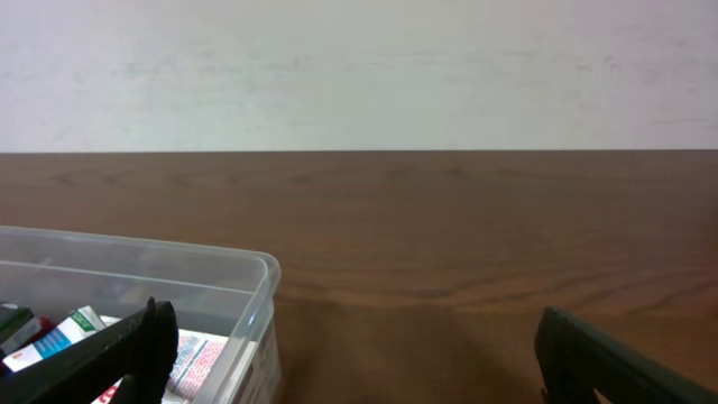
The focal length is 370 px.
Q: How far away along the pointing direction is the container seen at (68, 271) from the gripper fingertips (inches)? Format: JSON
A: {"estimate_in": 6.0}
